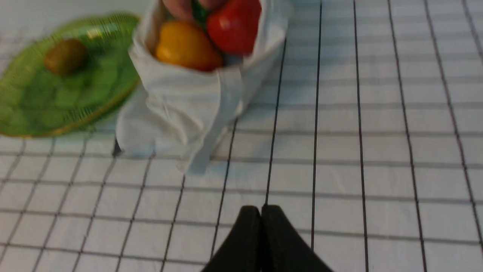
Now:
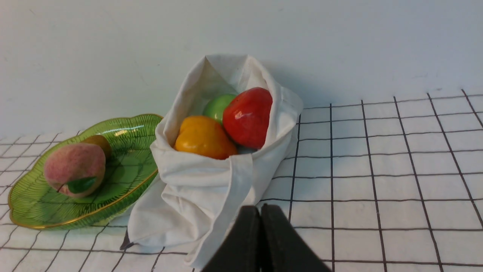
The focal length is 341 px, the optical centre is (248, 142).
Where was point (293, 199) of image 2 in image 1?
[278, 105]
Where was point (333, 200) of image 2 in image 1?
[318, 106]
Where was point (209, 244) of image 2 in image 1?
[200, 154]
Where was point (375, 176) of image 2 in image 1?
[360, 82]
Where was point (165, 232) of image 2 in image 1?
[154, 139]
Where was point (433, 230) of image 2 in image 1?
[410, 135]
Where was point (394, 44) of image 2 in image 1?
out of view
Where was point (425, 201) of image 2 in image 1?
[406, 108]
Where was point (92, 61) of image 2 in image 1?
out of view
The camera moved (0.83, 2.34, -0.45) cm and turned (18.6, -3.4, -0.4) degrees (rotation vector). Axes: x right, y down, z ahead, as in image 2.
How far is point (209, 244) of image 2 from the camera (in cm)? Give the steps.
Same point in image 1: (200, 154)
Lens distortion: small
With the camera's turn undone = (200, 154) rotated by (-18.6, 3.4, 0.4) degrees = (218, 270)
Parallax in y = 270 − 244 = 26 px
Pixels from centre = 270 − 142 = 128 px
Depth = (focal length × move down − pixels from centre × move ahead) ÷ parallax = (341 × 2.34 − 128 × (-0.45)) ÷ 26 = (797.94 − (-57.6)) ÷ 26 = 855.54 ÷ 26 = 32.9 cm
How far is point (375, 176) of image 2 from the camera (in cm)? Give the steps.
Same point in image 1: (360, 82)
Lens distortion: small
With the camera's turn undone = (360, 82) rotated by (-18.6, 3.4, 0.4) degrees = (383, 195)
Parallax in y = 195 − 176 = 19 px
Pixels from centre = 195 − 142 = 53 px
Depth = (focal length × move down − pixels from centre × move ahead) ÷ parallax = (341 × 2.34 − 53 × (-0.45)) ÷ 19 = (797.94 − (-23.85)) ÷ 19 = 821.79 ÷ 19 = 43.3 cm
